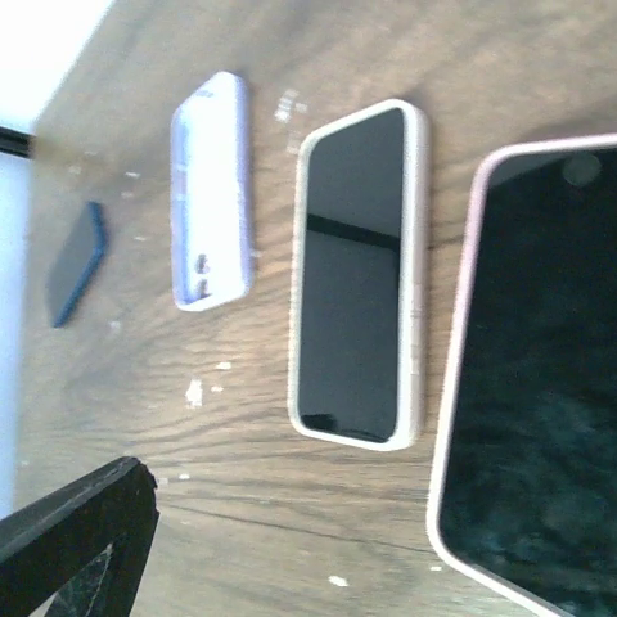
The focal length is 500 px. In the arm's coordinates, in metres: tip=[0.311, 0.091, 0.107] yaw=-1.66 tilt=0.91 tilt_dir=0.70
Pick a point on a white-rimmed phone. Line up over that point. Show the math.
White-rimmed phone: pixel (590, 230)
Going straight down, the gripper lands at: (570, 449)
Offset right in the image ~ 0.011 m
Offset up in the image ~ 0.068 m
Image right, in the arm's axes = (cos(yaw), sin(yaw)) = (cos(-1.66), sin(-1.66)) = (-0.089, -0.996)
Image up, in the arm's axes = (-sin(yaw), cos(yaw)) = (0.996, -0.089)
Move = offset right * image right + offset up * image up = 0.011 * (-0.089, -0.996) + 0.068 * (0.996, -0.089) = (0.067, -0.017) m
Target = tip + move = (0.311, 0.091) + (0.067, -0.017) = (0.378, 0.074) m
Length of the move = sqrt(0.067**2 + (-0.017)**2) = 0.069 m
Already lined up (within 0.02 m)? 0.069 >= 0.02, so no
